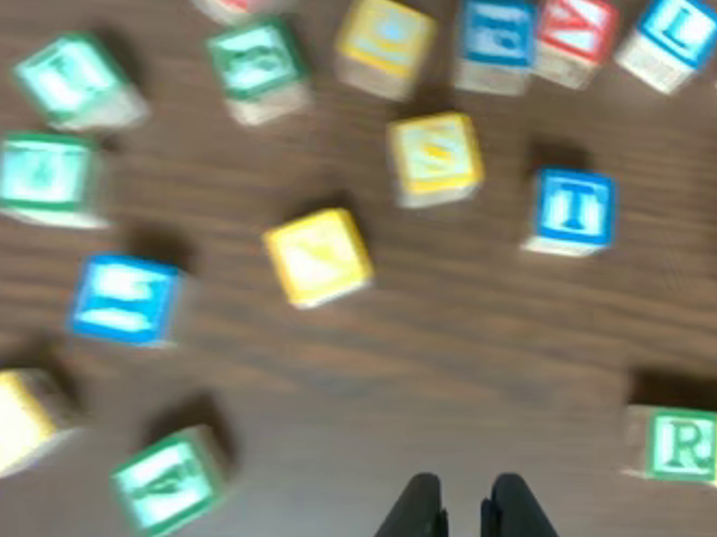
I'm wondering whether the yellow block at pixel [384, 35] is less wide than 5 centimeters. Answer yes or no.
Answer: Yes.
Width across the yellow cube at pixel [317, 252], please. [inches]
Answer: 1.4 inches.
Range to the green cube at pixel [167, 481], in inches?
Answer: 10.2 inches.
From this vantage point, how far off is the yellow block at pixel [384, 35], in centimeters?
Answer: 29.4 centimeters.
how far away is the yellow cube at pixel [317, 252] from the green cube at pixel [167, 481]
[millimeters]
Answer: 101 millimeters.
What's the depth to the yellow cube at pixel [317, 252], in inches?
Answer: 10.9 inches.
